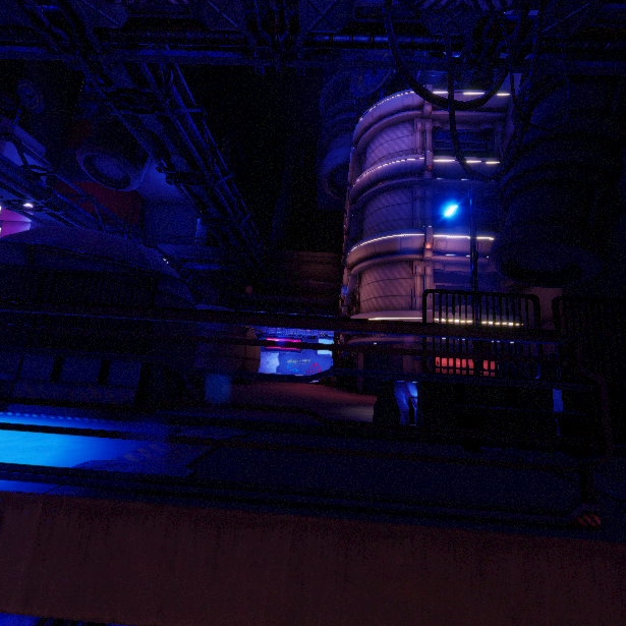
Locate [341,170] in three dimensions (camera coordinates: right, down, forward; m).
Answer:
(2.83, -14.04, 31.99)

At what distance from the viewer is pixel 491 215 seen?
753 inches

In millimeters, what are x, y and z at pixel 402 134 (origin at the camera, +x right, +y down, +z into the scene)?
(5671, -11244, 20428)

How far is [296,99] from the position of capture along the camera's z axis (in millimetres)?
55940

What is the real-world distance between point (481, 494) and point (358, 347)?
79.7 inches

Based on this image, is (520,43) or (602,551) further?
(520,43)

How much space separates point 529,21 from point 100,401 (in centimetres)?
1248

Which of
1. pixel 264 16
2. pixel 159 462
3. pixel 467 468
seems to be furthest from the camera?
pixel 264 16

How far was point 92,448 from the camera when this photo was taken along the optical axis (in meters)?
3.80

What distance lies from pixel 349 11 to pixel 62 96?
6676cm

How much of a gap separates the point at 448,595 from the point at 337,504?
78cm

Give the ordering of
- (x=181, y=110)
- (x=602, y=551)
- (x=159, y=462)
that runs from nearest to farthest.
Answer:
(x=602, y=551) < (x=159, y=462) < (x=181, y=110)

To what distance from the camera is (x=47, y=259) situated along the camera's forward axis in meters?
9.00

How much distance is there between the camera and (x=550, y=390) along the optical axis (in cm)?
627

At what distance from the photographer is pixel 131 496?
6.98 feet

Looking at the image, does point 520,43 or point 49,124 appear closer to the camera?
point 520,43

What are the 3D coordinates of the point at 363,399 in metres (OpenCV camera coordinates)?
(2.21, 3.74, 14.08)

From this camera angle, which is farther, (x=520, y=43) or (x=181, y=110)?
(x=181, y=110)

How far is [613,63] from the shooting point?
754 cm

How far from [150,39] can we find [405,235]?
541 inches

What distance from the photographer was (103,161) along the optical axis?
3337 cm

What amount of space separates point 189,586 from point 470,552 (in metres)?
1.68

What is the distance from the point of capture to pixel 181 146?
617 inches
